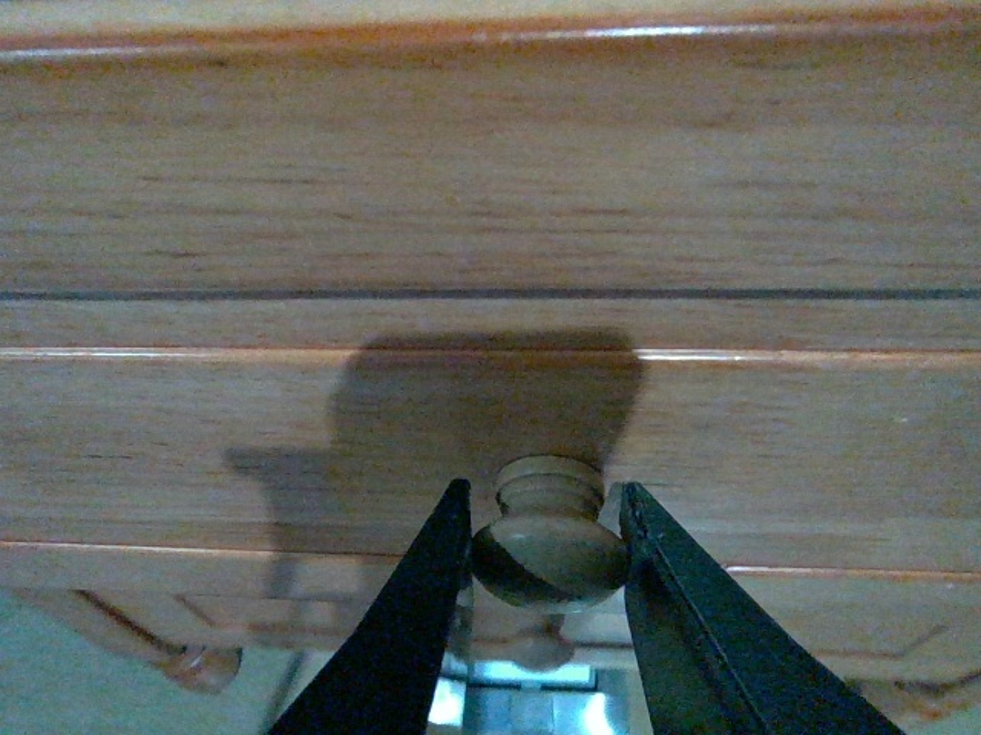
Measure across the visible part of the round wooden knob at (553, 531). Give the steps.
Physical span ≈ 2.3 cm
Opposite edges: (540, 607), (566, 456)
Span in pixels = √((566 − 540)² + (607 − 456)²) = 153 px
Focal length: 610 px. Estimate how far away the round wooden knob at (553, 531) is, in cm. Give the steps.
Depth = focal length × physical span / span in pixels = 610 × 2.3 / 153 = 9.2 cm
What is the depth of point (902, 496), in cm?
10.7
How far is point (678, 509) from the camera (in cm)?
11.1
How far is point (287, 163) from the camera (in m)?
0.062
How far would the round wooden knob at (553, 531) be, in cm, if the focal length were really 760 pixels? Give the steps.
Depth = focal length × physical span / span in pixels = 760 × 2.3 / 153 = 11.4 cm
